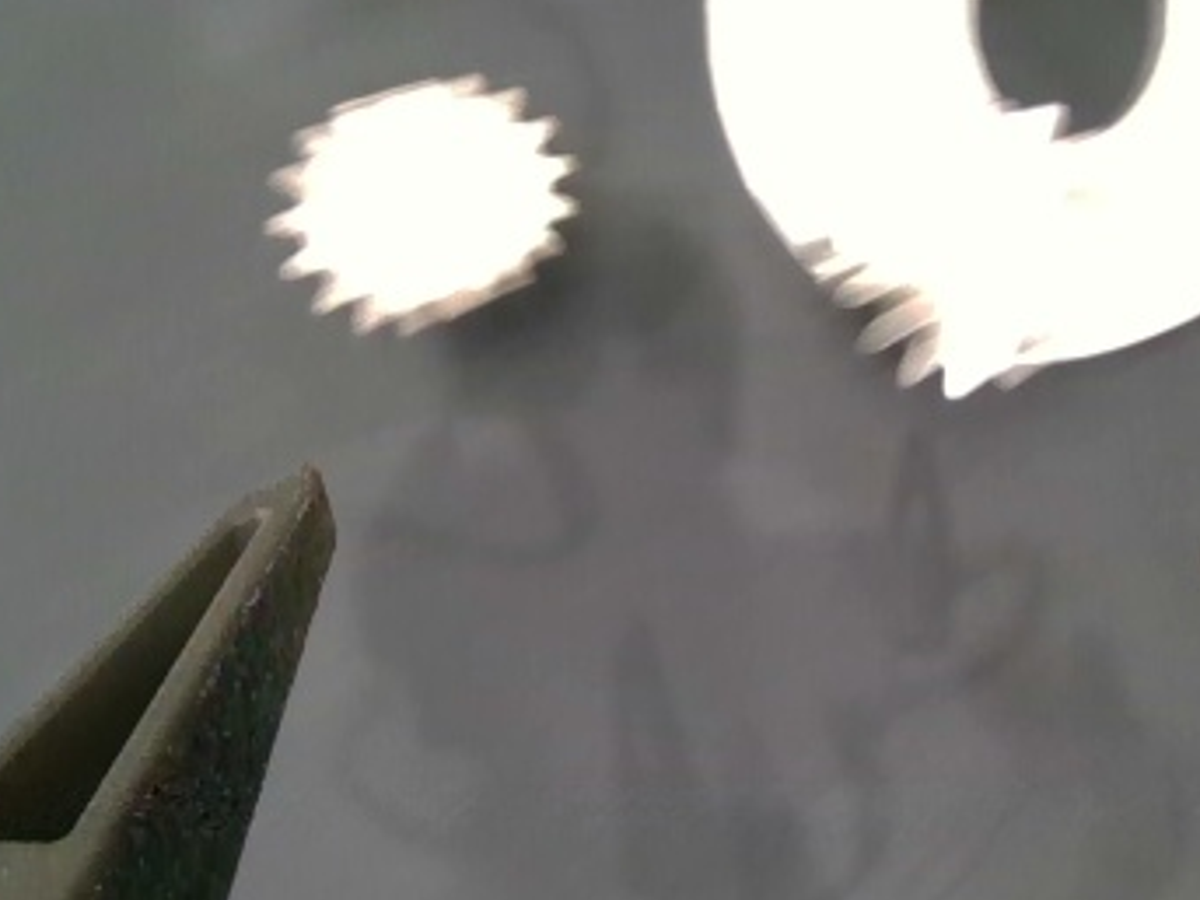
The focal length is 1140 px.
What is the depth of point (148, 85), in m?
0.220
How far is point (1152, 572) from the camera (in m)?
0.268
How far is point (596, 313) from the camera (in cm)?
24.0
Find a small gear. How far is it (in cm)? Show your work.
Location: (432, 211)
Edge pixels: (382, 93), (460, 314)
Span in pixels = √((460 − 382)² + (314 − 93)²) = 234 px
Physical span ≈ 4.1 cm
Distance from the camera = focal length × physical span / span in pixels = 1140 × 4.1 / 234 = 20.0 cm
